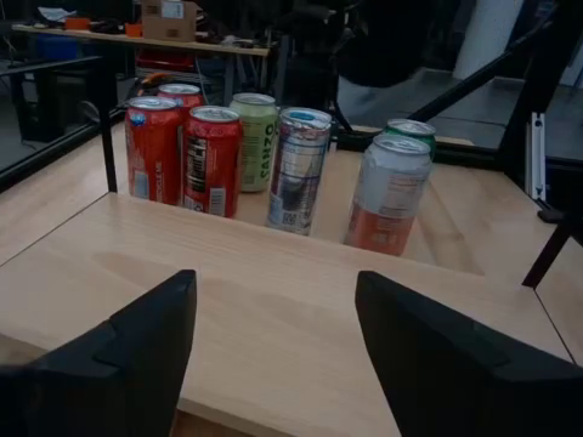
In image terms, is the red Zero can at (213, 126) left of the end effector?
yep
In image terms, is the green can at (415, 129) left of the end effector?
nope
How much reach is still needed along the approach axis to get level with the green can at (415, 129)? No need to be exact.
about 34 centimeters
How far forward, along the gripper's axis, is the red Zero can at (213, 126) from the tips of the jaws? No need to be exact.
about 32 centimeters
